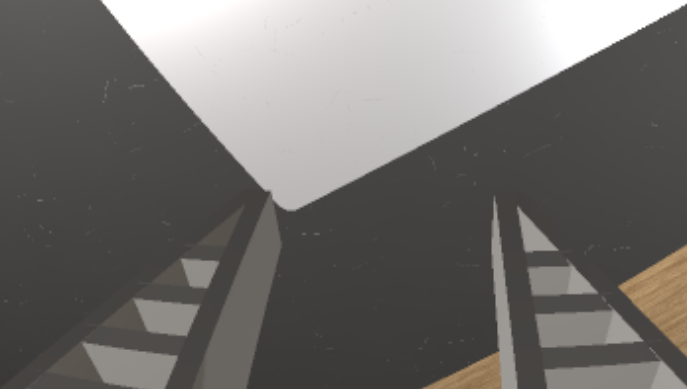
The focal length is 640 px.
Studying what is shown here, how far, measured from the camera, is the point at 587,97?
43.2cm

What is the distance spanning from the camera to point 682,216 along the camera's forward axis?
0.49 metres

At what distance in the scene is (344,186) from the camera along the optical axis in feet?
1.67

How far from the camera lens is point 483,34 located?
412mm

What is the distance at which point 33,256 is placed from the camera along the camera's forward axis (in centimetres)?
62.9

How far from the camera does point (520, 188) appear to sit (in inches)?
19.26

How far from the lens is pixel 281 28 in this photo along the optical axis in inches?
16.95

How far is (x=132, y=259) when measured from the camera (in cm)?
60.3

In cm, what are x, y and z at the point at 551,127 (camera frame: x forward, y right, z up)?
(45.1, 15.2, 4.8)

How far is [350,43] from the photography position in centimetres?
43.0
